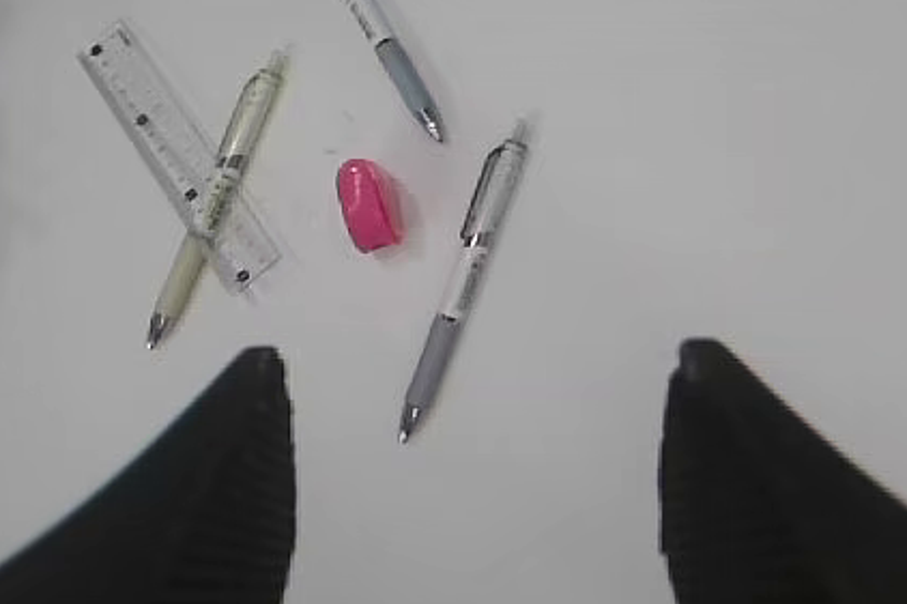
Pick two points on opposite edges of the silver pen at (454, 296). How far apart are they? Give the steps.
True size ≈ 15.0 cm
Opposite edges: (401, 440), (521, 120)
Apparent size = √((521 − 401)² + (440 − 120)²) = 342 px
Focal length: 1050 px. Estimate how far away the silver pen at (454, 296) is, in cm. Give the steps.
Distance from the camera = focal length × true size ÷ apparent size = 1050 × 15.0 ÷ 342 = 46.1 cm
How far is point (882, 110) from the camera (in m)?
0.455
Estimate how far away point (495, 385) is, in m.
0.456
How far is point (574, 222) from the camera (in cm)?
46.8
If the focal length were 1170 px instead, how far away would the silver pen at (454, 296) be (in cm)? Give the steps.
Distance from the camera = focal length × true size ÷ apparent size = 1170 × 15.0 ÷ 342 = 51.3 cm
